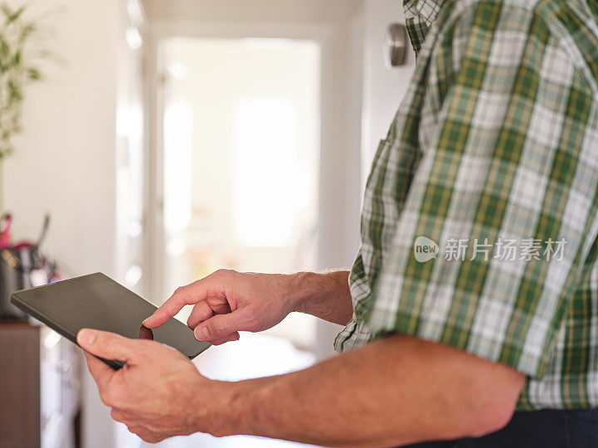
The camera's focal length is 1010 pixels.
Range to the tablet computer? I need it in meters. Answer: 0.936 metres
